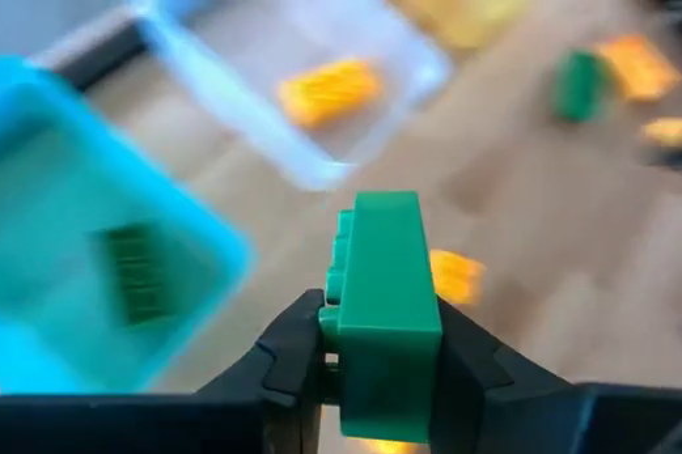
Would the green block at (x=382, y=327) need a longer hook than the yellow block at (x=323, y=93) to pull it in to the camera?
No
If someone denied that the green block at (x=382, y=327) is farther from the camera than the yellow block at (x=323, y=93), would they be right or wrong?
Right
